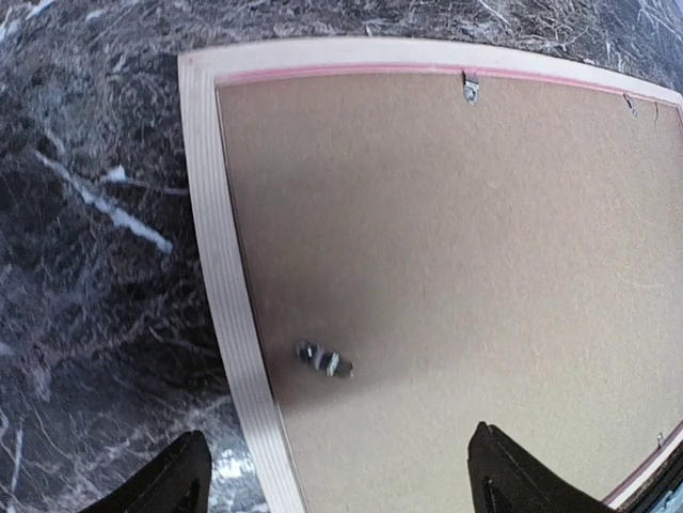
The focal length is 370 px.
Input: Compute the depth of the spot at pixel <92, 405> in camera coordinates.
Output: 128 mm
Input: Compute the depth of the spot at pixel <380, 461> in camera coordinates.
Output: 145 mm
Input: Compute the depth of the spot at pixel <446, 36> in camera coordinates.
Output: 174 mm
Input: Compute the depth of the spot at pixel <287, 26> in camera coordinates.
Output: 154 mm
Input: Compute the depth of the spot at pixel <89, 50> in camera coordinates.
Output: 131 mm
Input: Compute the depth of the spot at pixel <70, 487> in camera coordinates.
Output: 121 mm
